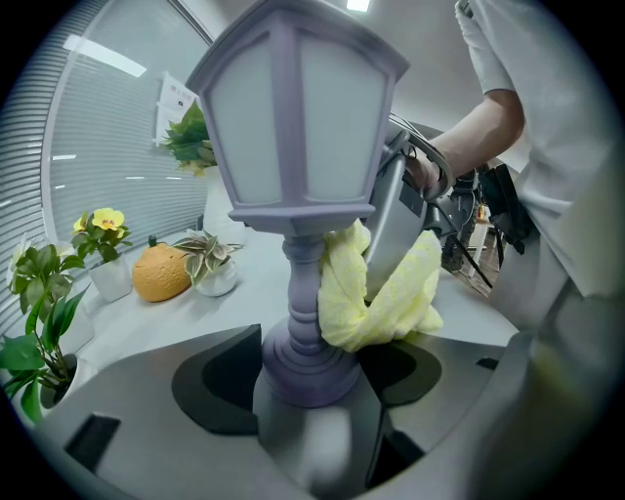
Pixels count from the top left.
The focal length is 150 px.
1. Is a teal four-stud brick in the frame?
no
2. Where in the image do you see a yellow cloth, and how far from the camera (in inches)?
(401,298), 2.2 inches
